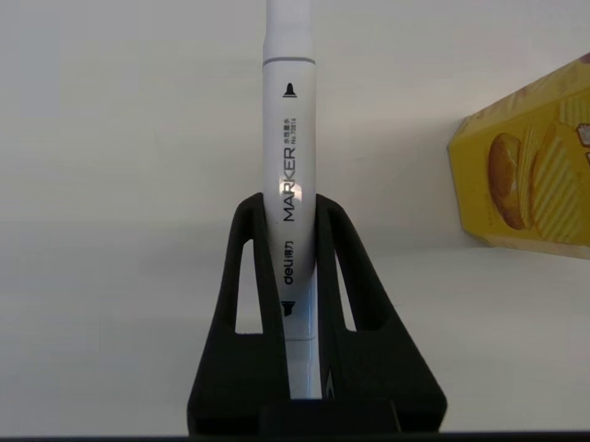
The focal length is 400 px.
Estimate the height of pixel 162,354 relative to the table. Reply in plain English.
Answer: Measured up from the table, pixel 162,354 is at 0.0 in.
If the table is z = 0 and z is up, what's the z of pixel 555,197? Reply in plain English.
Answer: Pixel 555,197 is 2.8 in above the table.
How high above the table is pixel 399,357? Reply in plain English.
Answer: Pixel 399,357 is 4.6 in above the table.
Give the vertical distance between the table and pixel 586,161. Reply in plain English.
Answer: Relative to the table, the height of pixel 586,161 is 3.4 in.
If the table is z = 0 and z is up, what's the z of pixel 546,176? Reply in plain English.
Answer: Relative to the table, the height of pixel 546,176 is 2.7 in.
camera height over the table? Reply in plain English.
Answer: The camera is 7.5 in above the table.
